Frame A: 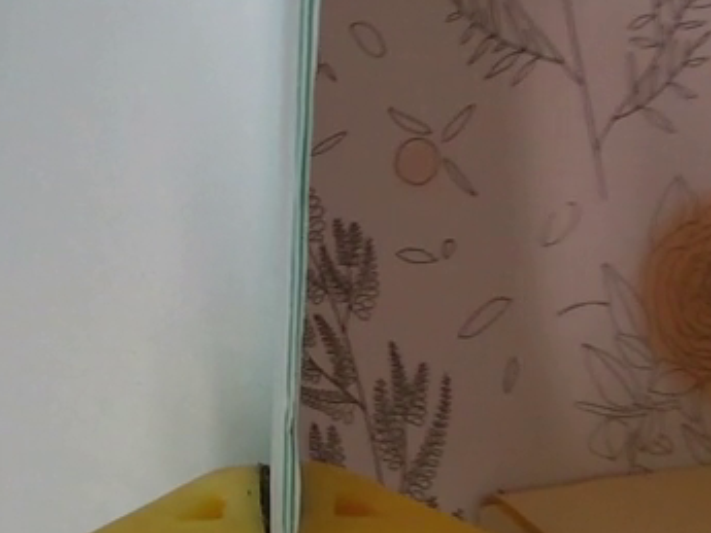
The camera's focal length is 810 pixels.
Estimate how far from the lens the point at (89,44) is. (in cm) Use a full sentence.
The image puts the point at (89,44) at a depth of 11.8 cm.

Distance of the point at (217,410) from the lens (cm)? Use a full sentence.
In camera coordinates, the point at (217,410) has a depth of 12.3 cm.

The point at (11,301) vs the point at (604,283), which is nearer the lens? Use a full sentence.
Comparing the point at (11,301) and the point at (604,283), the smaller distance from the camera belongs to the point at (11,301).

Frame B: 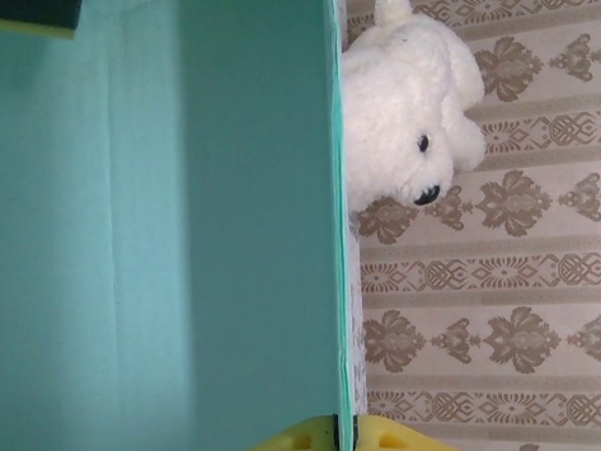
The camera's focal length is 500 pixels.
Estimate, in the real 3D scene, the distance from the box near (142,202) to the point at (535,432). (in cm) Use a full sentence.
The Euclidean distance from the box near (142,202) to the point at (535,432) measures 48.3 cm.

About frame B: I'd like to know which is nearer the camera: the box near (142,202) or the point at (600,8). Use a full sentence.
Comparing the box near (142,202) and the point at (600,8), the smaller distance from the camera belongs to the box near (142,202).

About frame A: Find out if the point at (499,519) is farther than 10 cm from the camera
yep

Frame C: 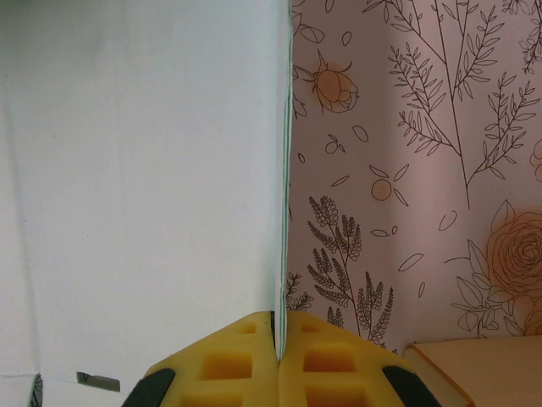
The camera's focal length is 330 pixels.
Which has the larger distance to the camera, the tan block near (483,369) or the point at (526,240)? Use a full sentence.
In terms of distance to the camera, between the tan block near (483,369) and the point at (526,240) the larger belongs to the point at (526,240).

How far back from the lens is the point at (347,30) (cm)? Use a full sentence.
In camera coordinates, the point at (347,30) has a depth of 13.7 cm.

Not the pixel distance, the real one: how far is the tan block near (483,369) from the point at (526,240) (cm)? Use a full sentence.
The Euclidean distance from the tan block near (483,369) to the point at (526,240) measures 6.3 cm.

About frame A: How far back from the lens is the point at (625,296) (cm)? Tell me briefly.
The point at (625,296) sits 17.8 cm from the camera.

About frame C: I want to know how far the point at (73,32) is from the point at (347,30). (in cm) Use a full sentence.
The direct distance between the point at (73,32) and the point at (347,30) works out to 10.8 cm.

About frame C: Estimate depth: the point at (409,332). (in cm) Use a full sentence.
From the lens, the point at (409,332) is about 14.9 cm away.

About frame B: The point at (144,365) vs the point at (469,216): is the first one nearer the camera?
yep

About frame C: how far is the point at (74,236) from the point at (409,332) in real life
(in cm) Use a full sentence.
The point at (409,332) and the point at (74,236) sit about 14.7 cm from each other.

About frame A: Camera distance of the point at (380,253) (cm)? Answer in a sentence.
The distance between the camera and the point at (380,253) comes out to 16.1 cm.

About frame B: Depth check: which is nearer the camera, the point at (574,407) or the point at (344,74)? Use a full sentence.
Out of the point at (574,407) and the point at (344,74), closest to the camera is the point at (344,74).

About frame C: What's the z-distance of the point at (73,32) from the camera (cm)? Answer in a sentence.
The distance between the camera and the point at (73,32) comes out to 12.5 cm.

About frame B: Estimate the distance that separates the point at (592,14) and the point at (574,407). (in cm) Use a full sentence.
The point at (592,14) and the point at (574,407) sit about 39.7 cm from each other.

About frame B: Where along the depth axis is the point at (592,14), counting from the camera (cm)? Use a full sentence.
The point at (592,14) has a depth from the camera of 48.8 cm.

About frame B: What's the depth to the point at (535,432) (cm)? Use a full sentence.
The camera is separated from the point at (535,432) by 47.9 cm.

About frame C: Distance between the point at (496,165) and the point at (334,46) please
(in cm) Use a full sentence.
The vector from the point at (496,165) to the point at (334,46) has a length of 9.0 cm.

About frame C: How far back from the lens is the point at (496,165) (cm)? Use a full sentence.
From the lens, the point at (496,165) is about 14.6 cm away.

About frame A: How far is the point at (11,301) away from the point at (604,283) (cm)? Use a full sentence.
The segment joining the point at (11,301) and the point at (604,283) has a length of 11.9 cm.

